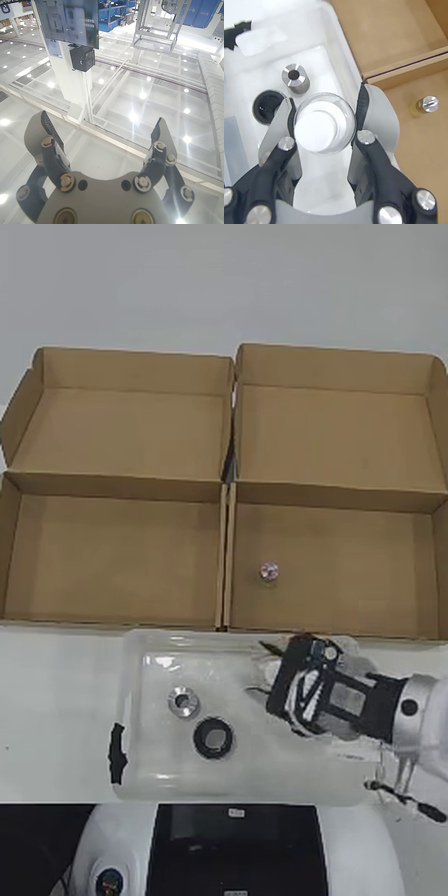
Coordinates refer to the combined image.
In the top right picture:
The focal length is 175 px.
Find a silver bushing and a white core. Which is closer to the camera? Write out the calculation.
Silver bushing: pixel (295, 79), depth ≈ 27.2 cm
White core: pixel (322, 128), depth ≈ 9.6 cm
Comparison: 9.6 < 27.2
Answer: white core
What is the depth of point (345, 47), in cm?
22.8
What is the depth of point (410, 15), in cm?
33.9
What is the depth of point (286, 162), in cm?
8.0
